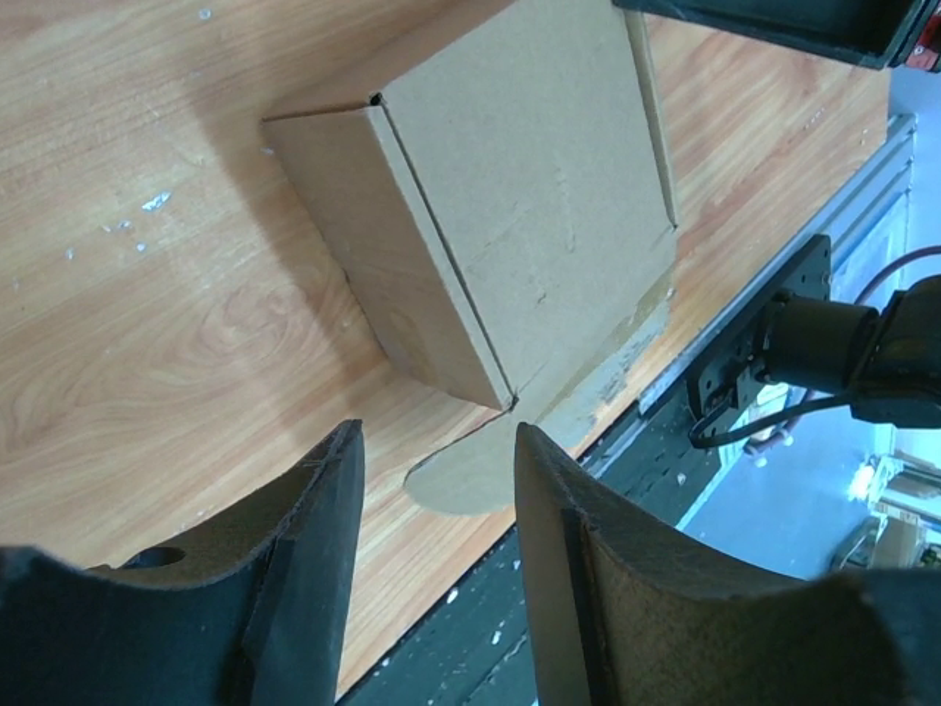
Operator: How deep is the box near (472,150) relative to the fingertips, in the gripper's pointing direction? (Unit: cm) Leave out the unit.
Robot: 7
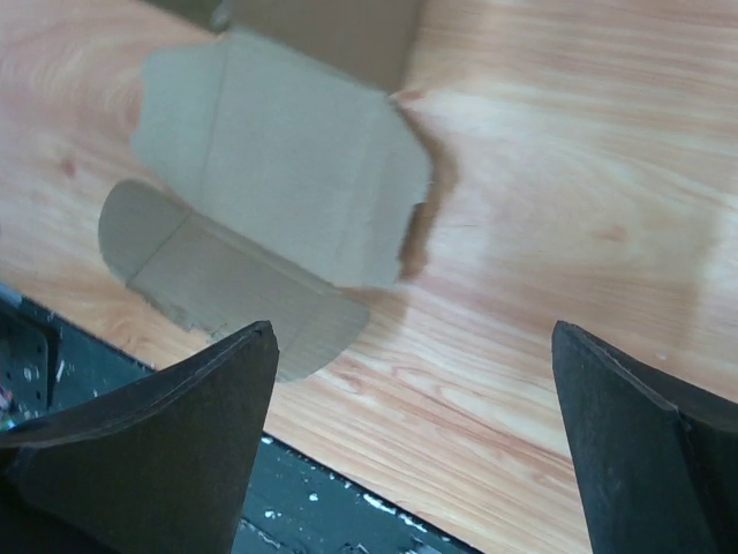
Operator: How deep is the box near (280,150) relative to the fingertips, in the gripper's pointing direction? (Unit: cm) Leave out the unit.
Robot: 14
